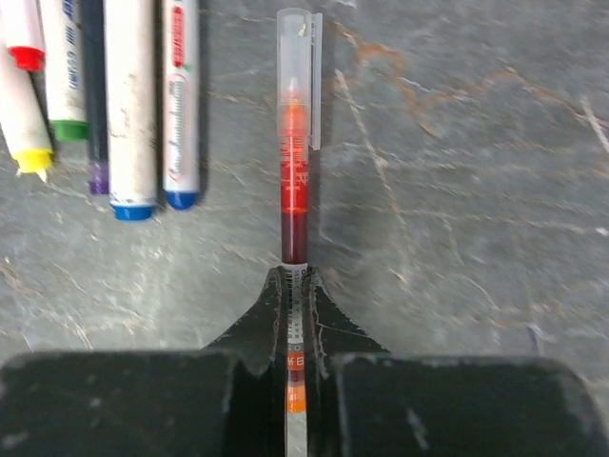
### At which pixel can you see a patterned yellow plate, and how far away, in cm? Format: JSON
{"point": null, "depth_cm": null}

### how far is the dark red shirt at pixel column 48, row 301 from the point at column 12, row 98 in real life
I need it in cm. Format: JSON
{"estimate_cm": null}

### Which lies at a shorter distance from the camera: the point at column 59, row 360 or the point at column 540, row 76? Format: JSON
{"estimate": "point at column 59, row 360"}

### Is there an orange pen in this image? Format: JSON
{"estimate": true}

